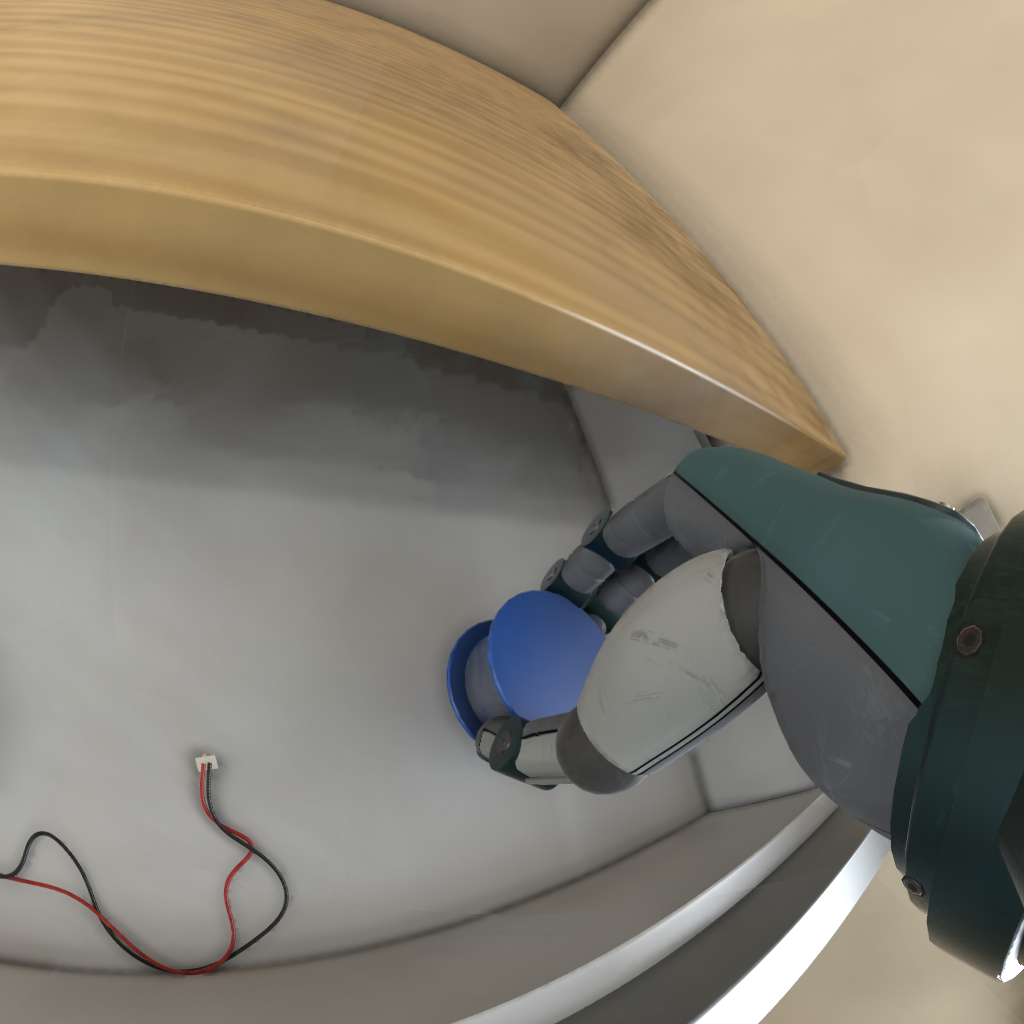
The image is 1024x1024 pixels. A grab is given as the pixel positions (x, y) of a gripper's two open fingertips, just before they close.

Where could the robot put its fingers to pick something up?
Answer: [[177, 800], [244, 792]]

